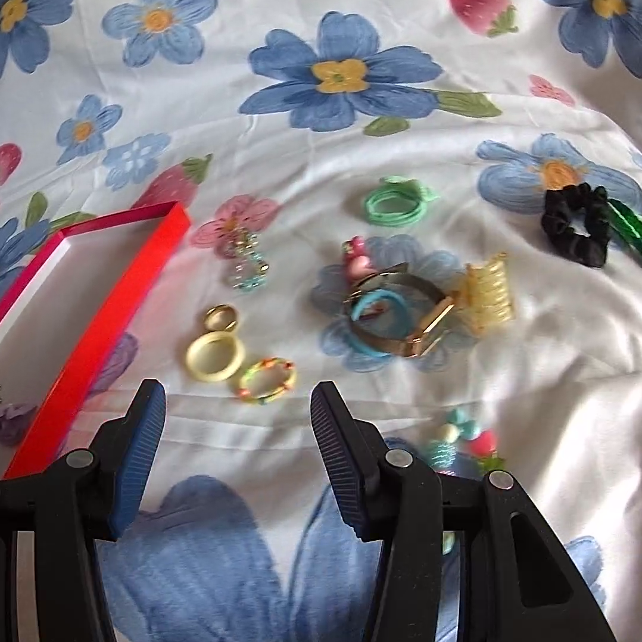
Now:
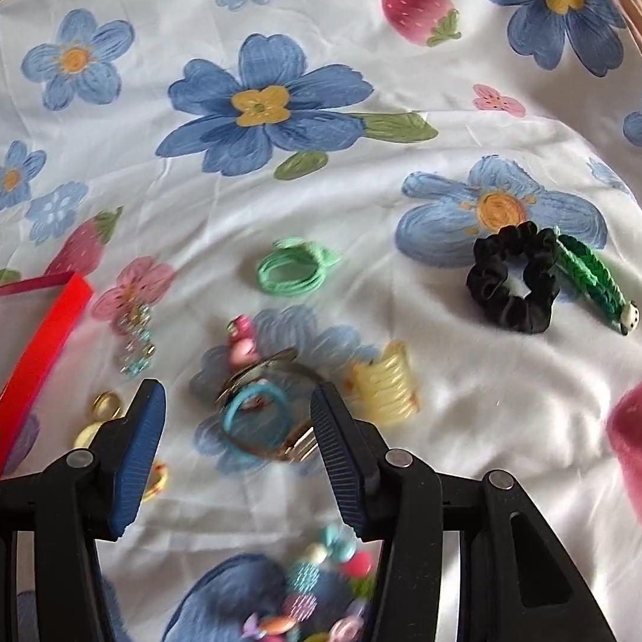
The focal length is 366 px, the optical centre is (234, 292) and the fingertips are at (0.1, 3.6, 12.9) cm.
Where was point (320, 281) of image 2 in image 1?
[421, 214]
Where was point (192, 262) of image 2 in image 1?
[296, 198]
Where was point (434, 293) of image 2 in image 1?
[516, 229]
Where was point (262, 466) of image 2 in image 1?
[388, 361]
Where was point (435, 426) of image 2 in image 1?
[528, 331]
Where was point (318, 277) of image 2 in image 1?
[420, 210]
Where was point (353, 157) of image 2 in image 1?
[432, 124]
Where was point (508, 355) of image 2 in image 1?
[577, 281]
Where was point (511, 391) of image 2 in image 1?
[582, 311]
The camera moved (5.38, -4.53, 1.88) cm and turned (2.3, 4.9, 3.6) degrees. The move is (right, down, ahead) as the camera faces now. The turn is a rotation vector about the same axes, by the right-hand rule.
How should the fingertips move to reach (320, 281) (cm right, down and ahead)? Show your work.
In image 1: (421, 214)
Lens distortion: too large to triangulate
Estimated depth ~ 22.1 cm
Right of the camera = (x - centre x) * depth / focal length = (320 - 234) * 22.1 / 366 = 5.2 cm
Down from the camera = (y - centre y) * depth / focal length = (281 - 292) * 22.1 / 366 = -0.7 cm
From the fingertips = (right, down, depth) - fingertips = (5.2, -0.7, 22.1) - (0.1, 3.6, 12.9) = (5.1, -4.3, 9.2) cm
Would the fingertips close on that exact spot? no
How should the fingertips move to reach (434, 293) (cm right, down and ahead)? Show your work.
In image 1: (516, 229)
Lens distortion: too large to triangulate
Estimated depth ~ 18.6 cm
Right of the camera ~ 11.4 cm
Down from the camera ~ 0.1 cm
From the fingertips = (right, down, depth) - fingertips = (11.4, 0.1, 18.6) - (0.1, 3.6, 12.9) = (11.3, -3.5, 5.7) cm
Would the fingertips close on that exact spot? no
